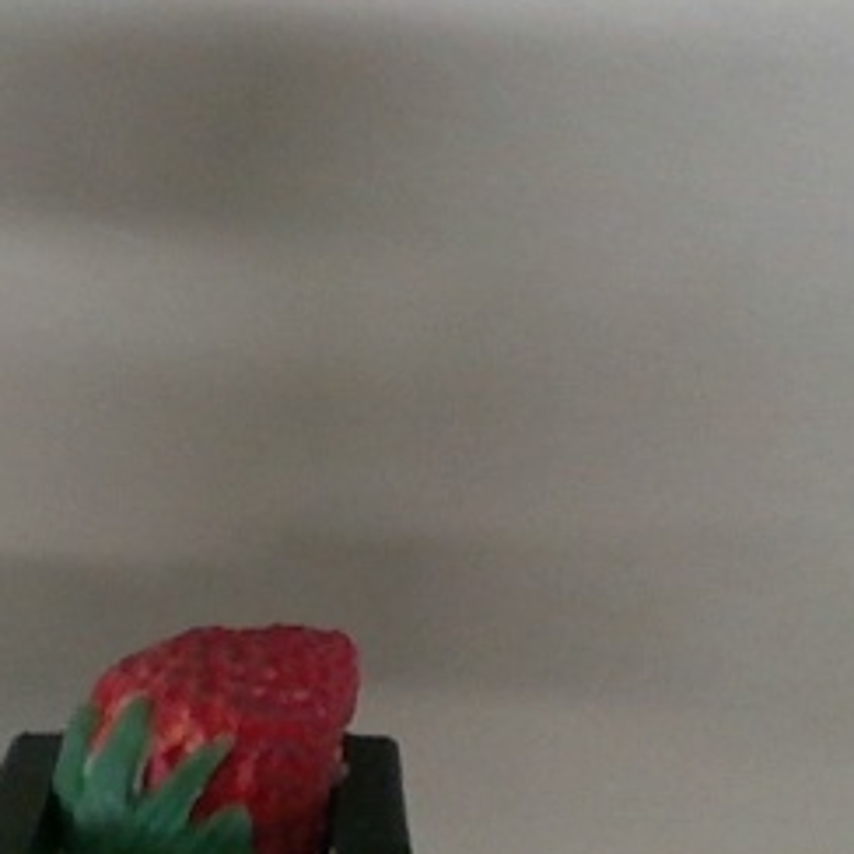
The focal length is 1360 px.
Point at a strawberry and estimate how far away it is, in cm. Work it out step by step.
Location: (197, 768)
Opposite edges: (59, 754), (327, 806)
Size in the image = √((327 - 59)² + (806 - 754)²) = 273 px
Physical size ≈ 2.9 cm
Depth = focal length × physical size / size in the image = 1360 × 2.9 / 273 = 14.4 cm
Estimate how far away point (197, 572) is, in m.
0.220
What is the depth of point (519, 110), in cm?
20.1
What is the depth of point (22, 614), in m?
0.221
